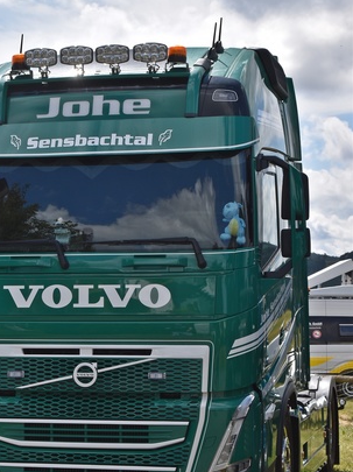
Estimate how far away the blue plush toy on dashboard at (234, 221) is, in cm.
812.5
